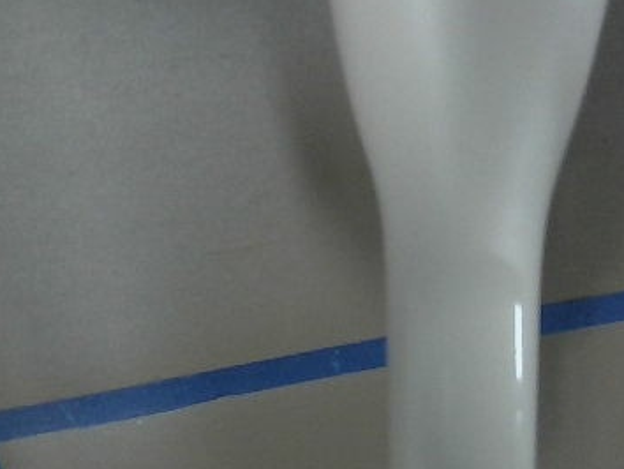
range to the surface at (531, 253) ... 12 centimetres
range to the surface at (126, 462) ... 23 centimetres
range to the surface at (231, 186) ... 20 centimetres
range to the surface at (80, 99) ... 19 centimetres
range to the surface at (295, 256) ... 21 centimetres
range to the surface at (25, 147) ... 19 centimetres
